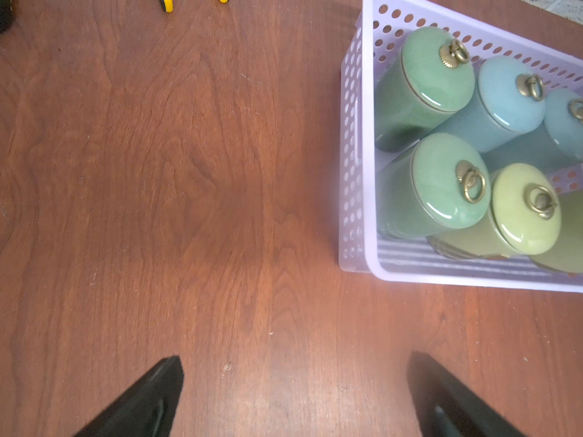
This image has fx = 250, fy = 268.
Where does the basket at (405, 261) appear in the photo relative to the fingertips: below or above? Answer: Above.
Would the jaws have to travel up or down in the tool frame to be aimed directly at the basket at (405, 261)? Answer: Down.
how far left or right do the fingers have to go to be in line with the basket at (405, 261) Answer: Right by 12 centimetres.
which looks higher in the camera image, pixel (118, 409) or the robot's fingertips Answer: The robot's fingertips.
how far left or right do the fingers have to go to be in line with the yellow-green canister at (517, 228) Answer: Right by 19 centimetres.
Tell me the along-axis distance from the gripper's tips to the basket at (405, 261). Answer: Roughly 17 centimetres.
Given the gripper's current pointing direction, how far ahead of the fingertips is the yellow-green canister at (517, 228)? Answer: Roughly 12 centimetres.
